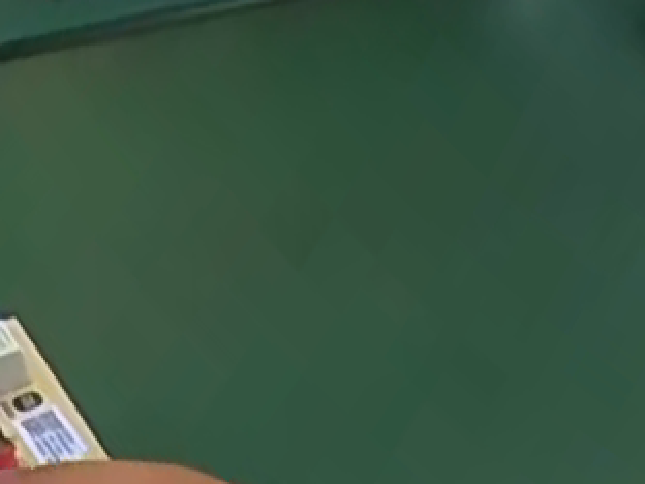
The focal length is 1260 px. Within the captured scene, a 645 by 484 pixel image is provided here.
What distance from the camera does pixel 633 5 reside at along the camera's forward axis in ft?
1.884

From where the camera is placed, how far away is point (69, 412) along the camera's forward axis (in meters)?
0.416

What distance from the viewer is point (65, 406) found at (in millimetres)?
419

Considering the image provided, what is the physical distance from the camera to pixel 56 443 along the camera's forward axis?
407 millimetres

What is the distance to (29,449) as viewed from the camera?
405 mm

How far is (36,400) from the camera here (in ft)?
1.388
